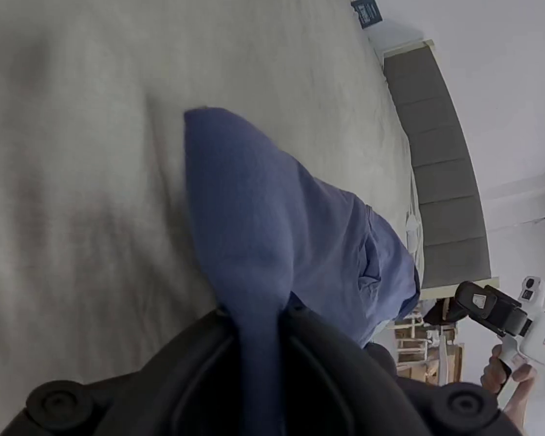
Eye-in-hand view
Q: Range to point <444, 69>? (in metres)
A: Somewhere near 1.349 metres.
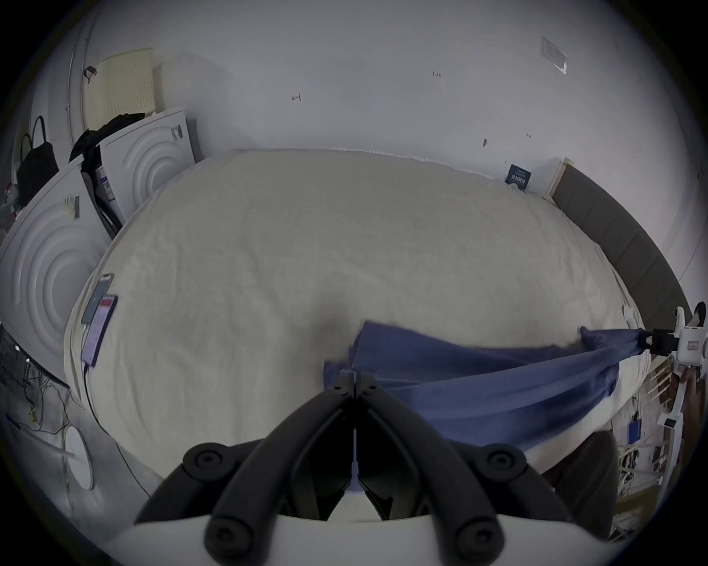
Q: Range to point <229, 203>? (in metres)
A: Somewhere near 0.398 metres.
